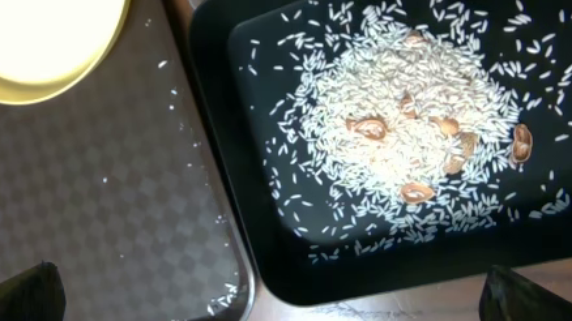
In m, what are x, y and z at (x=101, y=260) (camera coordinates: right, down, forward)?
(-0.141, 0.076, 0.318)

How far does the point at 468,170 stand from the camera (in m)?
0.254

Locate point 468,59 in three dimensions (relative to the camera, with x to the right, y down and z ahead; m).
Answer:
(0.104, -0.058, 0.245)

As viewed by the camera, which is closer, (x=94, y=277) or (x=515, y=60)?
(x=515, y=60)

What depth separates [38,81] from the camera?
0.993 ft

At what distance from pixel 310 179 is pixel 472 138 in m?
0.099

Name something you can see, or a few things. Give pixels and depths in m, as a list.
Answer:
- brown tray (86, 201): 0.313 m

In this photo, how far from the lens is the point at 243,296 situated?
0.969ft

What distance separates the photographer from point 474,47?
243 millimetres

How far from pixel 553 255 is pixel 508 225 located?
32 millimetres

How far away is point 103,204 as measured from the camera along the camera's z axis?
1.018 feet

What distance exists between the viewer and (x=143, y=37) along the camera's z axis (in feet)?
0.931

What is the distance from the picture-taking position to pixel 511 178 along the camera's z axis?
25.1 centimetres

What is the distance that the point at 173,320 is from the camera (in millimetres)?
313

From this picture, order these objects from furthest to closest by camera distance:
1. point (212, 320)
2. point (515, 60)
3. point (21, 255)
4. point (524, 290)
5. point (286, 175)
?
point (21, 255) > point (212, 320) > point (286, 175) > point (515, 60) > point (524, 290)

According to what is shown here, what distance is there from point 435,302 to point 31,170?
1.003 ft

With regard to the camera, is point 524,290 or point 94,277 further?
point 94,277

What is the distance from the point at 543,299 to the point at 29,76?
1.115ft
